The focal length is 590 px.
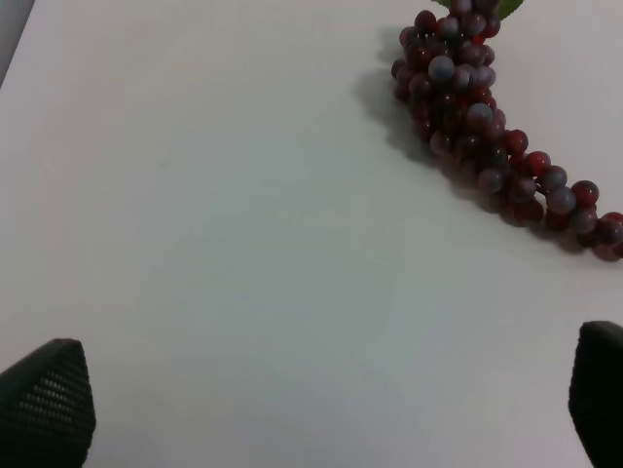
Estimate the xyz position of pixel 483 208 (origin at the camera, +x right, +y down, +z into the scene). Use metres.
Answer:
(0.124, -0.020, 0.438)

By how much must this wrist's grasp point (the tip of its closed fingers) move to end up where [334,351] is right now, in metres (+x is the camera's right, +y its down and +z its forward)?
(0.009, 0.046, 0.260)

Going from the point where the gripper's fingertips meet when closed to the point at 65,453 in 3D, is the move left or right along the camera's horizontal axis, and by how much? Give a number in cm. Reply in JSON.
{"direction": "left", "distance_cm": 4.9}

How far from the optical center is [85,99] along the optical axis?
494 millimetres

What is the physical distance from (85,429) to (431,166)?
14.86 inches

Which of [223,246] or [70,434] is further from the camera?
[223,246]

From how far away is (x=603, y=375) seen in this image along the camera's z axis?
0.355 feet

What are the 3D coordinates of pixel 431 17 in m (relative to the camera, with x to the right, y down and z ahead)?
(0.092, -0.170, 0.467)

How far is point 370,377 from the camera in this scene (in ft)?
1.217

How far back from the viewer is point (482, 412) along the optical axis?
1.181 ft

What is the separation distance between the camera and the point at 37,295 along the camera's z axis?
0.400 meters

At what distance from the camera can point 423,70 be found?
0.452m

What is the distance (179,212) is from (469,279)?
0.212 meters

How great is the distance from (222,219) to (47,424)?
1.094 ft

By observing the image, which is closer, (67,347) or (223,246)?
(67,347)

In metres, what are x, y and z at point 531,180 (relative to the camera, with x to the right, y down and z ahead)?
(0.149, -0.037, 0.410)

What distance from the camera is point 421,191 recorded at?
17.55 inches

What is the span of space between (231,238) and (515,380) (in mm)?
211

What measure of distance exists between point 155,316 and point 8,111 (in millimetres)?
231

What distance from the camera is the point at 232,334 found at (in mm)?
386

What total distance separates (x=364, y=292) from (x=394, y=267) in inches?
1.13

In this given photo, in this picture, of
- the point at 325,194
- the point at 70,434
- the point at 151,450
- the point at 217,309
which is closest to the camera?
the point at 70,434

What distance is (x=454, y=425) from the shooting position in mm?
356

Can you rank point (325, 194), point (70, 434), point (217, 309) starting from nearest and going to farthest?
point (70, 434) → point (217, 309) → point (325, 194)

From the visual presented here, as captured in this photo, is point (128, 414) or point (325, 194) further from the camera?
point (325, 194)

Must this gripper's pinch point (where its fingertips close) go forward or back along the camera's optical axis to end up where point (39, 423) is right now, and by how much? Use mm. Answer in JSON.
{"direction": "back", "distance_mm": 20}

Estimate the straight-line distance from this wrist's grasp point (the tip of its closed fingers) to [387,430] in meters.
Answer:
0.253
